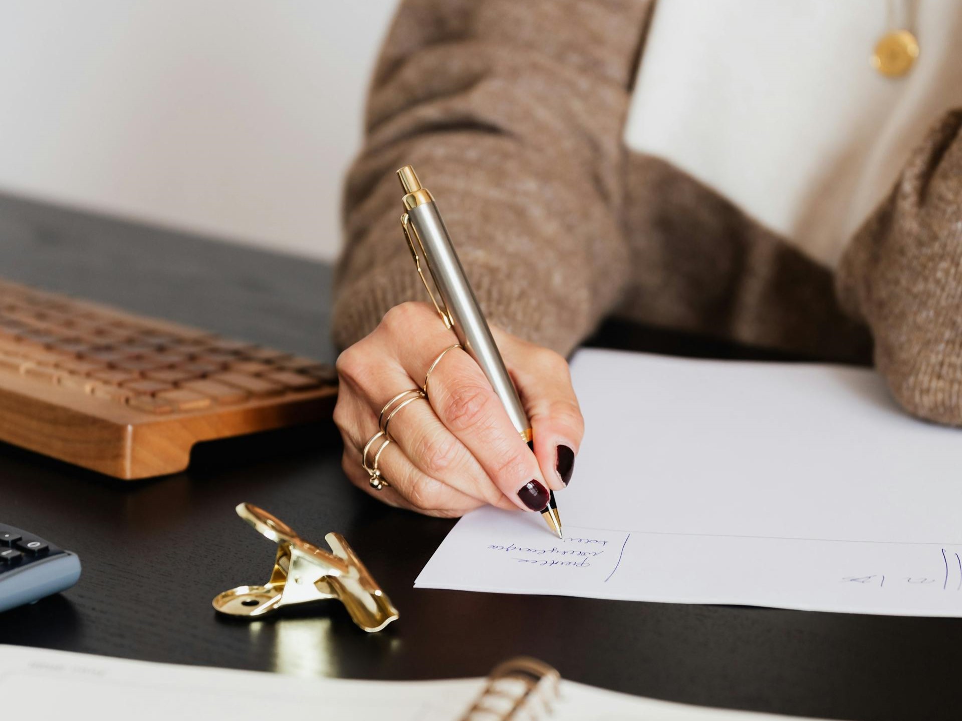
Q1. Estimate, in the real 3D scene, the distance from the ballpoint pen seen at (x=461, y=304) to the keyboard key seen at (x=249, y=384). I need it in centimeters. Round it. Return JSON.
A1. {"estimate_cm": 11}

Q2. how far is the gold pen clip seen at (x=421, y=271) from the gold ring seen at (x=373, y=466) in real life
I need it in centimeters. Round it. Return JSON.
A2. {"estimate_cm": 7}

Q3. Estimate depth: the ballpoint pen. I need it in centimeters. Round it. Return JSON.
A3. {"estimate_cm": 51}

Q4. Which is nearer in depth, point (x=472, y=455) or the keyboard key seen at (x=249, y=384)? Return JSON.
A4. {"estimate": "point (x=472, y=455)"}

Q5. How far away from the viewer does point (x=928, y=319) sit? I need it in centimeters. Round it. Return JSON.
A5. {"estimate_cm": 59}

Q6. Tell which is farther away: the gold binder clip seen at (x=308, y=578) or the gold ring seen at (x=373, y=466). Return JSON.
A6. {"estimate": "gold ring"}

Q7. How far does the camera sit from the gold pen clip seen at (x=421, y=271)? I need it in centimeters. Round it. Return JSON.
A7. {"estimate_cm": 53}

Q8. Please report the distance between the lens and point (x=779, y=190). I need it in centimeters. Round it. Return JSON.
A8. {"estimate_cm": 77}

